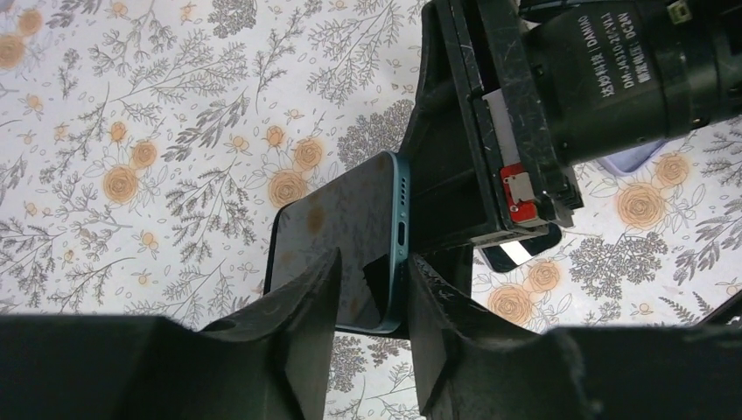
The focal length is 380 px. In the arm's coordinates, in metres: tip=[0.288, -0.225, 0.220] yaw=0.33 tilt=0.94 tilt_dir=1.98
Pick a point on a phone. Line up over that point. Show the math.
Phone: at (337, 219)
Where the gripper would land: (393, 247)
Offset right in the picture ≈ -0.018 m
Offset up in the picture ≈ 0.018 m
Picture right, in the arm's axes = (cos(yaw), sin(yaw)) = (cos(0.33), sin(0.33)) = (0.946, 0.324)
Picture up, in the arm's axes = (-sin(yaw), cos(yaw)) = (-0.324, 0.946)
Move = offset right × picture right + offset up × picture up = -0.018 × (0.946, 0.324) + 0.018 × (-0.324, 0.946) = (-0.023, 0.011) m
Target = tip + move = (0.288, -0.225) + (-0.023, 0.011) = (0.265, -0.214) m
Distance to move = √((-0.023)² + 0.011²) = 0.025 m
Lined up before the move (within 0.02 m)? 0.025 ≥ 0.02, so no
